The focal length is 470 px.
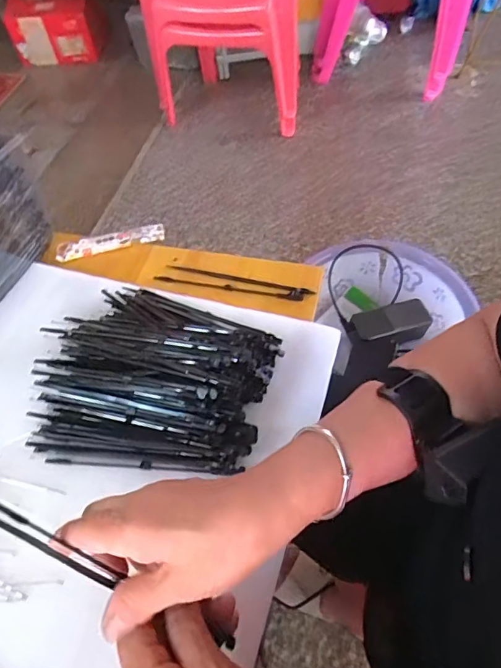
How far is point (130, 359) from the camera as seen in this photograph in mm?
418

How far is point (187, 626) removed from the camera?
27.0cm

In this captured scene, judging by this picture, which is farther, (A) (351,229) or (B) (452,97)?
(B) (452,97)

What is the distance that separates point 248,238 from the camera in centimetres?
128.7

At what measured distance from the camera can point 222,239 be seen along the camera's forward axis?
51.23 inches

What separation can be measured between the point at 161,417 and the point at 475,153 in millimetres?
1402

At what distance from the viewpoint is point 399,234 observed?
125.0 centimetres

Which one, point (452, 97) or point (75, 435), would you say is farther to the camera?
point (452, 97)

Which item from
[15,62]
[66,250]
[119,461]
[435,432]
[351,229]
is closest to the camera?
[435,432]

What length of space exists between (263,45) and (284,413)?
1.334 m

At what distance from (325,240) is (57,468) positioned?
3.323 ft

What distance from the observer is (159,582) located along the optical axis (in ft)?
0.834

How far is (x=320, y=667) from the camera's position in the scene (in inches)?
28.47

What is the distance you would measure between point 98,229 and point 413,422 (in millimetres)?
1226

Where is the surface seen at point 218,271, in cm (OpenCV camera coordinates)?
(-3.8, -7.4, 54.6)

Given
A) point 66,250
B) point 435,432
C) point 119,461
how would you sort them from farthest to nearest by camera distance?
point 66,250 > point 119,461 > point 435,432

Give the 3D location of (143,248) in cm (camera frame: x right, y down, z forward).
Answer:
(-13.2, -10.6, 57.5)

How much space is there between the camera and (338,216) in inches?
51.52

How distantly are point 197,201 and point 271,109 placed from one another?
0.504m

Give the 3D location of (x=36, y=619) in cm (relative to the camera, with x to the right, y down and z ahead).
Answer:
(-15.8, 21.1, 34.3)

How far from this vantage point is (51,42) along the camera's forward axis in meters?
1.930

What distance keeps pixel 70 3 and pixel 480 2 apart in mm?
1680

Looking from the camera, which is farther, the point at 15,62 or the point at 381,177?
the point at 15,62
